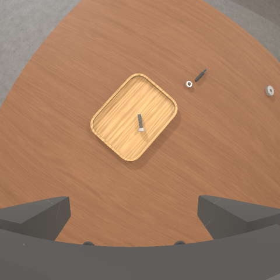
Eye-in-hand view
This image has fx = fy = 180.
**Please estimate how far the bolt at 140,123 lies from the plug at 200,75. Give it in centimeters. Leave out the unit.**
17.9

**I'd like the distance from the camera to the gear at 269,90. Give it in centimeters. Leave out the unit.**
39.3

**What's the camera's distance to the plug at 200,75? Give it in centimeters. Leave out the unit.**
37.8

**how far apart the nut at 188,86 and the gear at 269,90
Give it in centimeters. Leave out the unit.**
25.2

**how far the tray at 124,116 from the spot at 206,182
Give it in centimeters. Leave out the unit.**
23.6

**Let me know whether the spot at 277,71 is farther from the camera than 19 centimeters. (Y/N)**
Y

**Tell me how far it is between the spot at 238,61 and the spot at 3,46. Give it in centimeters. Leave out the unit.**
172.2

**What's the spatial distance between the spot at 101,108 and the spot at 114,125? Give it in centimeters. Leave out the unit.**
4.4

